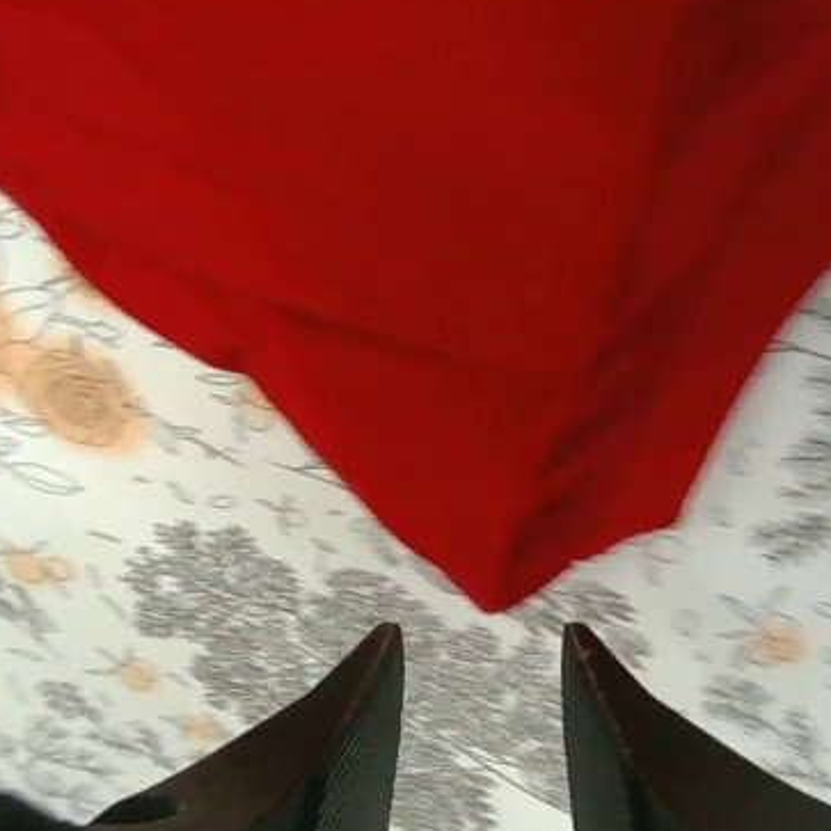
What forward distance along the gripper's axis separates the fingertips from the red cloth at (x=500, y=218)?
Looks like 8.2 cm.
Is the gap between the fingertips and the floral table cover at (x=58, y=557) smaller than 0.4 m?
yes
